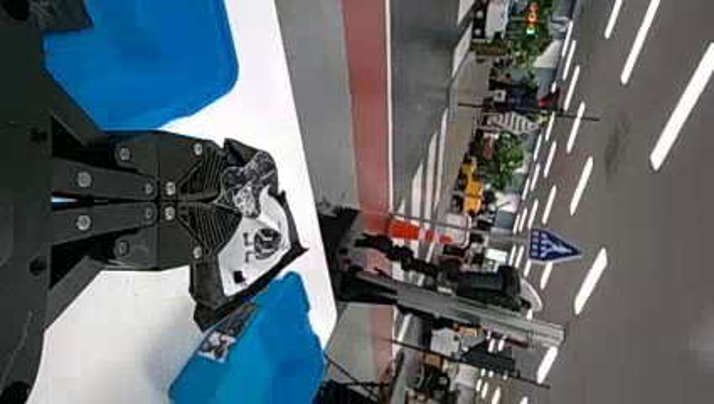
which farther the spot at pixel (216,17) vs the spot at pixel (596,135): the spot at pixel (596,135)
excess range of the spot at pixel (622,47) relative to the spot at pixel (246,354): 535.7 cm
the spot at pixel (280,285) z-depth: 52.3 cm
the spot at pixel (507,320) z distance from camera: 189.0 cm
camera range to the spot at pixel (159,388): 43.3 cm
